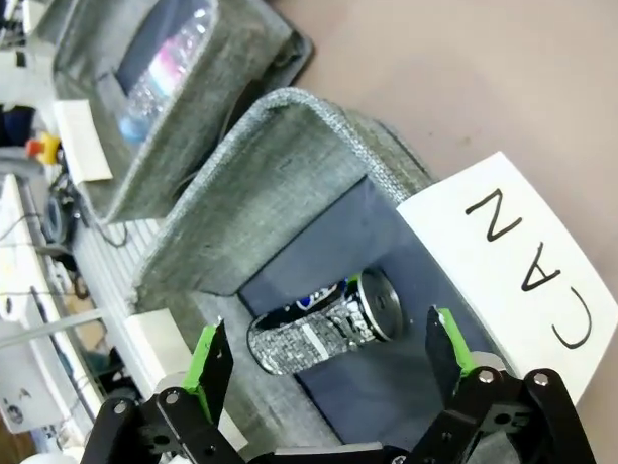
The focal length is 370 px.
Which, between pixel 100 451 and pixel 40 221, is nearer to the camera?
pixel 100 451

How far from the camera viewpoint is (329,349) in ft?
0.74

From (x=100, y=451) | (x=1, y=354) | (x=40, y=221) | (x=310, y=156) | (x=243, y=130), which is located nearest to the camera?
(x=100, y=451)

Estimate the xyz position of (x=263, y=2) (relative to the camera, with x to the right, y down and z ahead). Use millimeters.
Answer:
(-32, -161, 223)

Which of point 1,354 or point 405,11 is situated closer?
point 405,11

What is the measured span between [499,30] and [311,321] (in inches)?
9.36

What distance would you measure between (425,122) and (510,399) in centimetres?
20.4

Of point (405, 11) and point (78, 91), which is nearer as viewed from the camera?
point (405, 11)

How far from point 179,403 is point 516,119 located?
244 mm

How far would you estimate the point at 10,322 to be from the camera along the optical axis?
579 mm

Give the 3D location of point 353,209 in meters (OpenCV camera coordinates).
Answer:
(0.029, -0.014, 0.236)

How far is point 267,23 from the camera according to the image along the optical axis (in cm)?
21.5

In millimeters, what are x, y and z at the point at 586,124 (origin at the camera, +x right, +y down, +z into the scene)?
(179, -71, 183)

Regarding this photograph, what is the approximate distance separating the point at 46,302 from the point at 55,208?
182 mm

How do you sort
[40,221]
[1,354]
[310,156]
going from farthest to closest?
[40,221] → [1,354] → [310,156]

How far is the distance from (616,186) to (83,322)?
0.77 metres

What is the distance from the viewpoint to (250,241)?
0.856ft

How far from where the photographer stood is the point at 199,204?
0.20 m

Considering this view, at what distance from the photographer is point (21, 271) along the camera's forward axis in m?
0.59

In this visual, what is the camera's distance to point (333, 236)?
0.24m

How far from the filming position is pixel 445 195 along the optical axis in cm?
14.5

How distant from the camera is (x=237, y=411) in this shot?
9.83 inches

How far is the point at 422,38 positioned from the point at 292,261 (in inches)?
7.57
